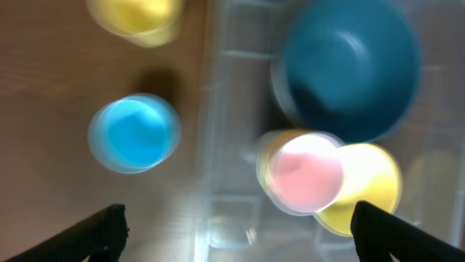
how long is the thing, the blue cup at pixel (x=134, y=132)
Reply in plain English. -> It's 0.126 meters long.
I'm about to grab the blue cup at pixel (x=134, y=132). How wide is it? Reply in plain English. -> Probably around 0.078 meters.
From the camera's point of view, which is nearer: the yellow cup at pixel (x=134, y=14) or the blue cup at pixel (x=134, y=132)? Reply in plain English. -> The yellow cup.
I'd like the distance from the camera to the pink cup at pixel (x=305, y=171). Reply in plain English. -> Its depth is about 0.225 meters.
